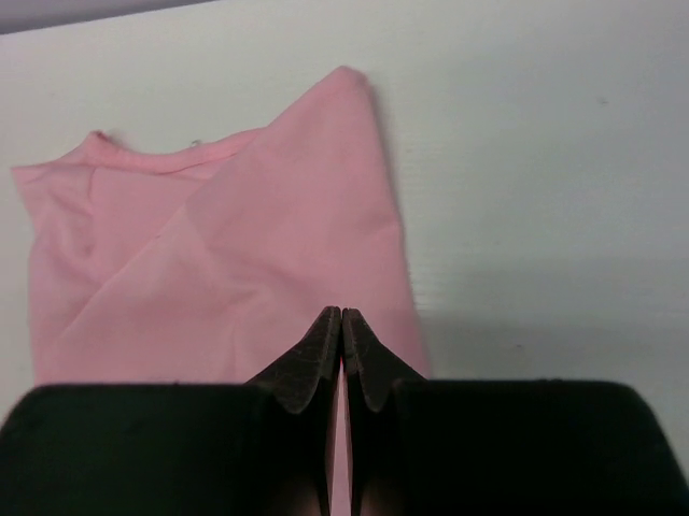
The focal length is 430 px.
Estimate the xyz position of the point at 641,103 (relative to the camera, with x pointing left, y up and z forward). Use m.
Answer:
(-0.142, 0.073, 0.200)

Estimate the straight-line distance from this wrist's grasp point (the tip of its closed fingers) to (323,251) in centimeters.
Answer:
8.0

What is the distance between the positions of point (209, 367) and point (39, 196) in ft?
0.553

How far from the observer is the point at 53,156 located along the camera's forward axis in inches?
11.02

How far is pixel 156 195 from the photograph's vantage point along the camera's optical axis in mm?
256

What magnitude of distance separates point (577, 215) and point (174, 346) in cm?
22.2

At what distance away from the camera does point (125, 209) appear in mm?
260

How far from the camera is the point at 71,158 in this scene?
0.275 meters

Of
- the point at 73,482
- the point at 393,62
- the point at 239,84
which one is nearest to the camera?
the point at 73,482

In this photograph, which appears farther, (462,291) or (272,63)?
(272,63)

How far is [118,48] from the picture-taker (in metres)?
0.279

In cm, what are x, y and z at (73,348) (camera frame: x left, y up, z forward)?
(16.3, -5.6, 25.5)

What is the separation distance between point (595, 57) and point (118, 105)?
27.8 centimetres

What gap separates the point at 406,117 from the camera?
22.6 cm

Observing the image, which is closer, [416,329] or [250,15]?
[416,329]

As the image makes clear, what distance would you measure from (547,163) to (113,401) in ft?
0.712

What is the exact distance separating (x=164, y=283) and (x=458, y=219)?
16.9 cm

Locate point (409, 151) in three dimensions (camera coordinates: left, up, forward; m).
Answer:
(-0.035, 0.056, 0.223)

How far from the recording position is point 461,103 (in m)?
0.220

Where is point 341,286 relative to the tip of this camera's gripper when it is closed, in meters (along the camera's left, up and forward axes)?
(-0.003, 0.003, 0.072)

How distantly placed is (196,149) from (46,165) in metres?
0.113

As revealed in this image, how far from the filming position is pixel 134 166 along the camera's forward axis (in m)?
0.263

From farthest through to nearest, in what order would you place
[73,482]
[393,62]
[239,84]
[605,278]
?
[239,84] → [393,62] → [605,278] → [73,482]

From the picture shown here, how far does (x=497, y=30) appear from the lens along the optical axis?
220 millimetres

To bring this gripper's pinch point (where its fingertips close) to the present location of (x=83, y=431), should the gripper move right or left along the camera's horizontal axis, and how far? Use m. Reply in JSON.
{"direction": "left", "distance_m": 0.016}

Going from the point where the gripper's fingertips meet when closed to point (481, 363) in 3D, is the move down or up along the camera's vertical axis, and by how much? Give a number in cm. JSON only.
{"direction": "down", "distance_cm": 3.2}

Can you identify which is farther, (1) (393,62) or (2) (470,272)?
(1) (393,62)
